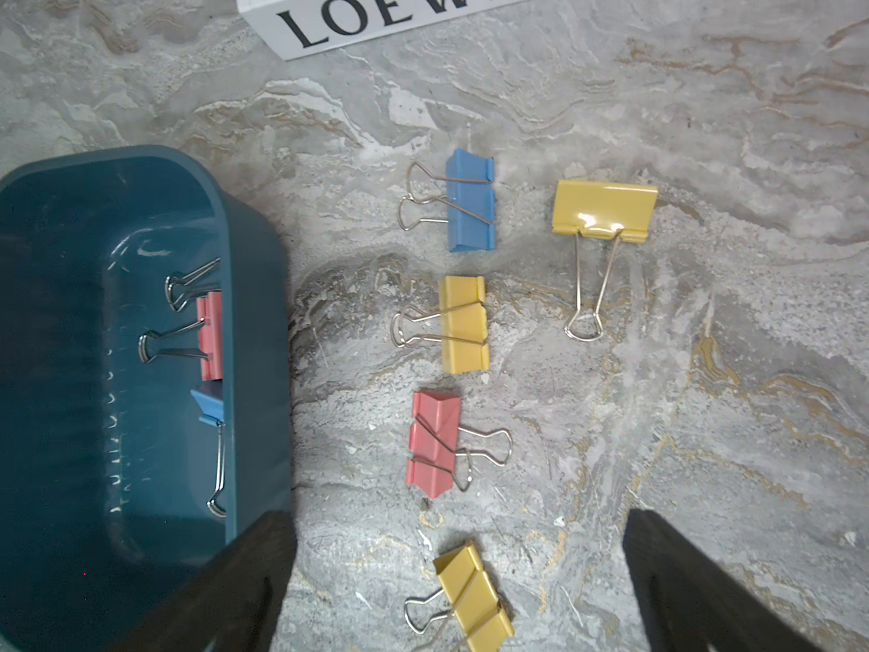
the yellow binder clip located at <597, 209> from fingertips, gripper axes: 7 cm to the right, 5 cm up and 14 cm forward
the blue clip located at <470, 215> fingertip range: 15 cm
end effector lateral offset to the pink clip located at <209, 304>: 16 cm to the left
